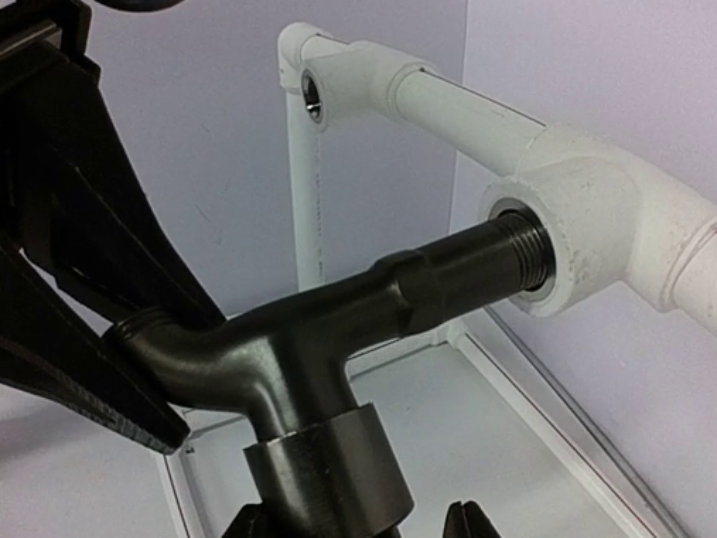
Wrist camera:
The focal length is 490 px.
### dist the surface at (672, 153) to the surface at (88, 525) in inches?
26.1 inches.

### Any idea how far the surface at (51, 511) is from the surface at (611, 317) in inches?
25.4 inches.

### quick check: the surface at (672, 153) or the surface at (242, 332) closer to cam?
The surface at (242, 332).

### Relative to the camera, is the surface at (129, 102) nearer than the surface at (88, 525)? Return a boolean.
False

